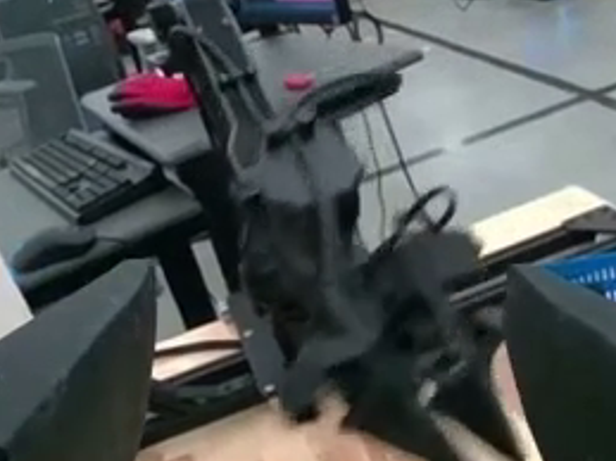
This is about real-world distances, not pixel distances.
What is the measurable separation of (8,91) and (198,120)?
0.92 metres

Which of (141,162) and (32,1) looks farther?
(32,1)

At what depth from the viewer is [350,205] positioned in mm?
483

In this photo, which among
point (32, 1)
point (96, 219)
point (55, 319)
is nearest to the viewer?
point (55, 319)

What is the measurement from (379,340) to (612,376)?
370 millimetres

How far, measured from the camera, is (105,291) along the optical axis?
92 mm

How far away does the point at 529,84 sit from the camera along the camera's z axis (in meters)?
3.82

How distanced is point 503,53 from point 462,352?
4.09 metres

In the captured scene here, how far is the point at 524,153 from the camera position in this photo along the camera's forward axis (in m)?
3.15

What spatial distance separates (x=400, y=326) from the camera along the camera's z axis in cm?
46.5

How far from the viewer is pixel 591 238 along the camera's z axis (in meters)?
0.88

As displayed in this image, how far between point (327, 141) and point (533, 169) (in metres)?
2.66

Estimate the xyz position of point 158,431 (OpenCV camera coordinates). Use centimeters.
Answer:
(-15.3, 20.1, 79.1)

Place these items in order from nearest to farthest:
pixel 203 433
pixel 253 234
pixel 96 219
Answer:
1. pixel 253 234
2. pixel 203 433
3. pixel 96 219

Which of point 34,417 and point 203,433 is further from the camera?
point 203,433

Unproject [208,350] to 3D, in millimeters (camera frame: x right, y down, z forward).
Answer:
(-116, 136, 896)

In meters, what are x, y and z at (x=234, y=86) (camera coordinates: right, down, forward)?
(-0.061, -0.118, 0.626)

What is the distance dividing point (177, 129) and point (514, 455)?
2.825 feet

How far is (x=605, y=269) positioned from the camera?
768mm

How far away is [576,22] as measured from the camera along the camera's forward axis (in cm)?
442.6

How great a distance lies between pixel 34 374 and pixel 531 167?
310.8 centimetres

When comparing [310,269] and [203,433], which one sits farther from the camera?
[203,433]

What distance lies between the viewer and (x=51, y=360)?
73 mm
